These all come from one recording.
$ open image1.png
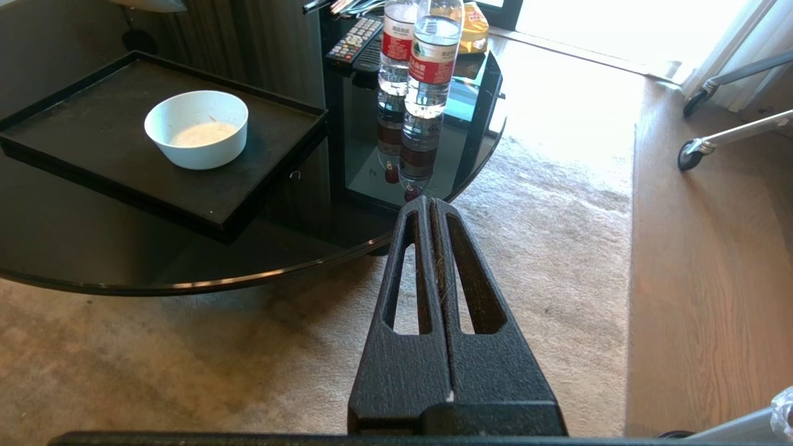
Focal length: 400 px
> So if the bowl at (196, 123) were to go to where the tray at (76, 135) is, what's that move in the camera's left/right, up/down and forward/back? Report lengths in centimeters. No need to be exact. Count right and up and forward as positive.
-15, -2, -2
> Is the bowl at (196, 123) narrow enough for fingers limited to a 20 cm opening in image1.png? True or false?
true
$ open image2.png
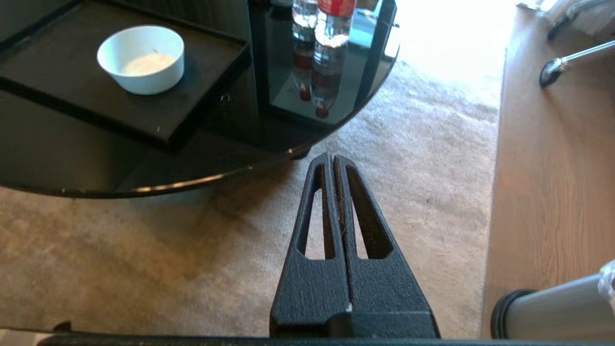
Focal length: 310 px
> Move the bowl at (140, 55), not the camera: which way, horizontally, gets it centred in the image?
right
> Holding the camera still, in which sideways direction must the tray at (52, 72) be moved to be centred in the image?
right
